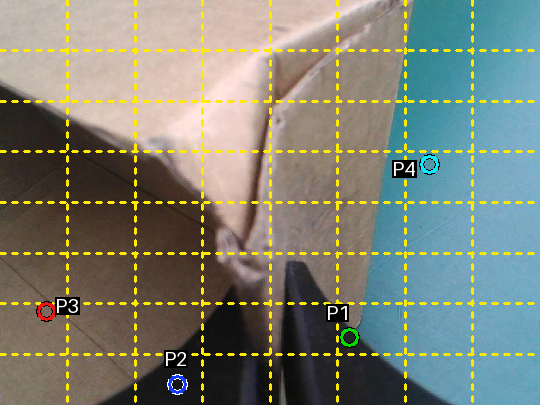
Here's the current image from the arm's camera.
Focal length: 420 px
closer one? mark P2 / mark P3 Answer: mark P2
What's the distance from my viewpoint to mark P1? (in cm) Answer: about 8.1 centimeters
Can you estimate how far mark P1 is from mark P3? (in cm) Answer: about 19.9 centimeters
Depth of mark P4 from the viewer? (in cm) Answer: about 28.6 centimeters
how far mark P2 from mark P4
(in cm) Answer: about 25.8 centimeters
